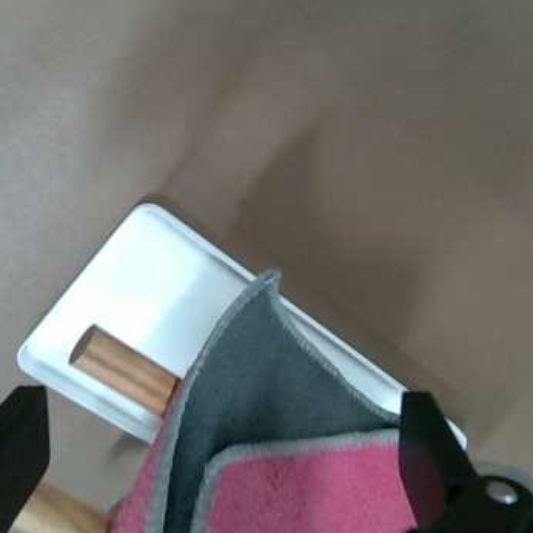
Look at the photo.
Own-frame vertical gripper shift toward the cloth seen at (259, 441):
down
